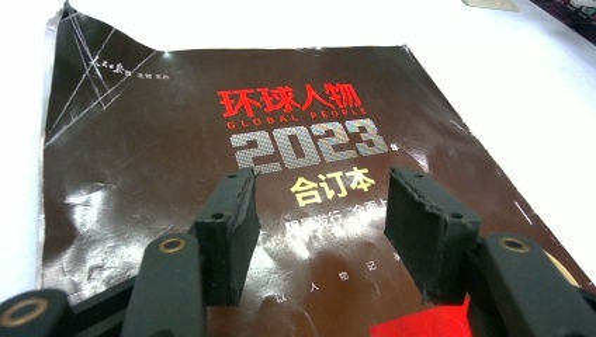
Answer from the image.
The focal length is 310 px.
Input: Pixel (212, 204) or pixel (388, 45): which one is farther away from the camera?
A. pixel (212, 204)
B. pixel (388, 45)
Output: B
Input: Is pixel (203, 221) further away from the camera than pixel (256, 250)?
A. No
B. Yes
Output: A
Input: which is nearer, pixel (425, 49) or pixel (180, 253)
A. pixel (425, 49)
B. pixel (180, 253)
Output: B
Input: Checking: how far is pixel (23, 124) from my camera right now?
A. 11.7 cm
B. 23.1 cm
Output: A
Input: Pixel (388, 45) from pixel (180, 253), distance?
A. 20.1 cm
B. 40.2 cm
Output: A
